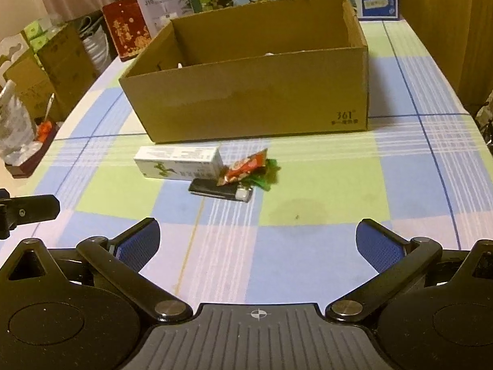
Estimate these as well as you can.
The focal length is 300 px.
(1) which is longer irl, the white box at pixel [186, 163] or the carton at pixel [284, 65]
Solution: The carton.
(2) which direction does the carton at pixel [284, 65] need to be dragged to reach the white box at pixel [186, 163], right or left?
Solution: Left.
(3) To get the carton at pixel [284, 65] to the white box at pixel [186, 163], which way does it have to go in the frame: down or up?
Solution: Down.
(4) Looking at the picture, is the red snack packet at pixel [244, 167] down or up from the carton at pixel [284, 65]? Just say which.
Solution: Down.
